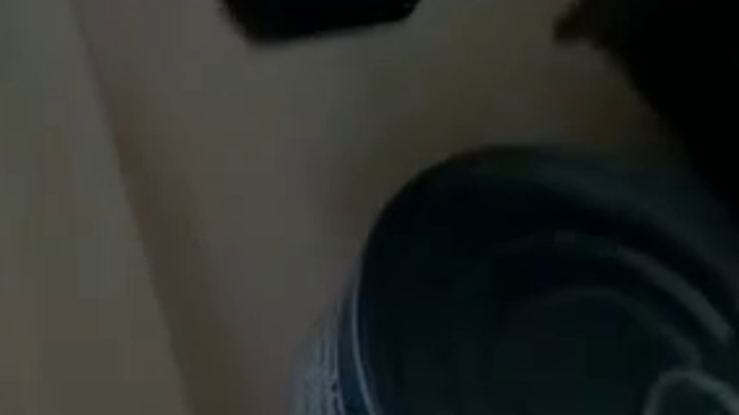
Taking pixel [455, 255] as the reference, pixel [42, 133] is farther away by 7.4 centimetres.
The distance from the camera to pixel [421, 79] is 20.2 centimetres.
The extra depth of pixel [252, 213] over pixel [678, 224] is 6.0 centimetres.
